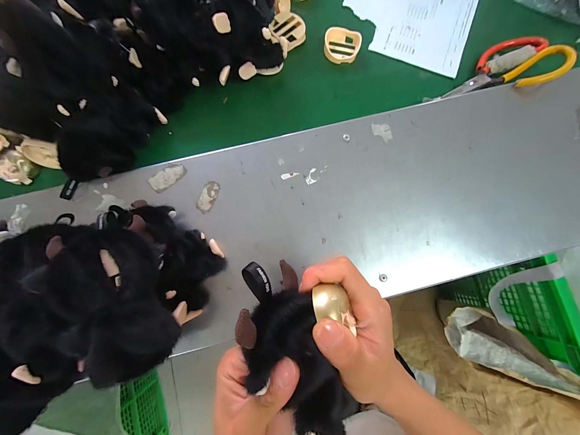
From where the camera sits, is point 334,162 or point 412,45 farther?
point 412,45

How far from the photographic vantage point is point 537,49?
1.225ft

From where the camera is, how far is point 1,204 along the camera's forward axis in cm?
32.4

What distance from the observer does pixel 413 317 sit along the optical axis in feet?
2.442

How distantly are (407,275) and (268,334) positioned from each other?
21.0 centimetres

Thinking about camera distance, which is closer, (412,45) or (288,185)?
(288,185)

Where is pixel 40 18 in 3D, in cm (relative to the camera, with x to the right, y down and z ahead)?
(-27.0, -21.5, 27.1)

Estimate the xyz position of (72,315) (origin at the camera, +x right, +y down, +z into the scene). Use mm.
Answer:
(-185, 83, 214)

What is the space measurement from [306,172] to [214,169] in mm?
123

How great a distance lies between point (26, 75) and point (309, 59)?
357 mm

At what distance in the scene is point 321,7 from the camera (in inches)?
16.41

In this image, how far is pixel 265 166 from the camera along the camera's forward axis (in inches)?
13.28

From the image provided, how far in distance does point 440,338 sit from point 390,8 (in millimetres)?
746

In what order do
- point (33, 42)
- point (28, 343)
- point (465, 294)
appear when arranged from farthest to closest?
point (465, 294), point (33, 42), point (28, 343)

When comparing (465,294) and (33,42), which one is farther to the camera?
(465,294)

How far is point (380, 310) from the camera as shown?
0.190 meters

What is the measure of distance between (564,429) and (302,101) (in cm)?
75.4

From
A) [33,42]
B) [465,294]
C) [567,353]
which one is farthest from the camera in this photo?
[465,294]

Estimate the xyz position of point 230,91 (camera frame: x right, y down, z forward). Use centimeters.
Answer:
(-9.0, -19.0, 38.0)

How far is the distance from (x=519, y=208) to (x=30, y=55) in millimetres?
607

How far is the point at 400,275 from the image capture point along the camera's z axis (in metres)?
0.310

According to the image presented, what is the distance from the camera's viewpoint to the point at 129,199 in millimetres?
325

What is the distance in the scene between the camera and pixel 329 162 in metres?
0.339
